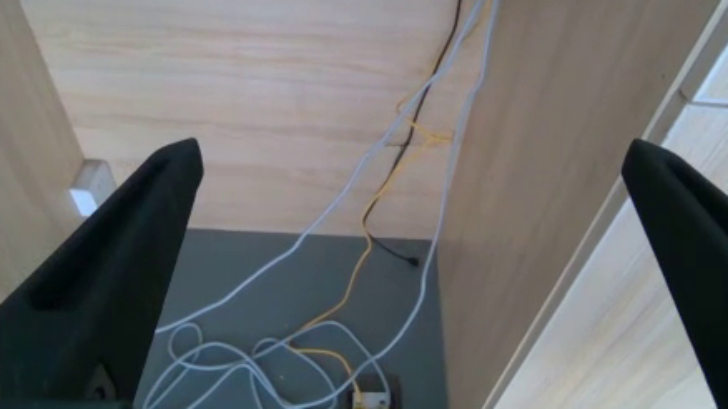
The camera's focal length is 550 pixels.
I'd like the distance from the camera to pixel (250, 348). Measure in mm. No need to be exact.
Answer: 1101 millimeters.
Q: distance between pixel (348, 320) and pixel (285, 98) in mm? No need to be exact.
Answer: 456 millimeters.
Do you think pixel (225, 346) or pixel (344, 35) is closer to the camera?
Answer: Pixel (344, 35).
